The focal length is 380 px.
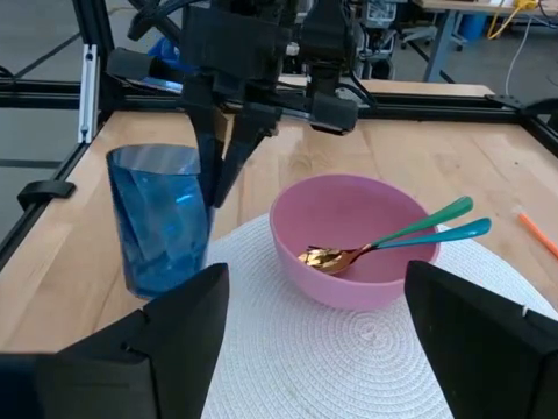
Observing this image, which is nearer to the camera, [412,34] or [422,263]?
[422,263]

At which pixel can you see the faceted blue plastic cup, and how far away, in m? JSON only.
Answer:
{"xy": [158, 219], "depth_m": 0.266}

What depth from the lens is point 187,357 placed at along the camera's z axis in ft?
0.237

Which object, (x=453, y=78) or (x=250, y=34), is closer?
(x=250, y=34)

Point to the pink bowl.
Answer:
(353, 243)

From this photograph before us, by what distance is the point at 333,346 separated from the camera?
0.319 metres

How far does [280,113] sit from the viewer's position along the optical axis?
0.895ft

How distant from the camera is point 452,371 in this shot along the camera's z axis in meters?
0.082

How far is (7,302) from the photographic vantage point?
1.108 feet

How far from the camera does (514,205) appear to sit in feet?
1.598

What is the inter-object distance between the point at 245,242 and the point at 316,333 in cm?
12.9

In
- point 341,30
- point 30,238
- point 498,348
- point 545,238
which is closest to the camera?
point 498,348

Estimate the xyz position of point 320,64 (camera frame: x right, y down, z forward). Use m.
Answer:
(0.067, -0.236, 0.613)

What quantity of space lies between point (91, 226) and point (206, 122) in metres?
0.229

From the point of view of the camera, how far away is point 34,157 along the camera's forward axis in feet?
6.573

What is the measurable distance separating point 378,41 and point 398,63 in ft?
4.549

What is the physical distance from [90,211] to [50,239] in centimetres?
5.4

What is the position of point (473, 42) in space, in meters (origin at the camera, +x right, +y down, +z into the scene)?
(2.087, -1.790, 4.000)

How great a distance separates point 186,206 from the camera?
10.72 inches
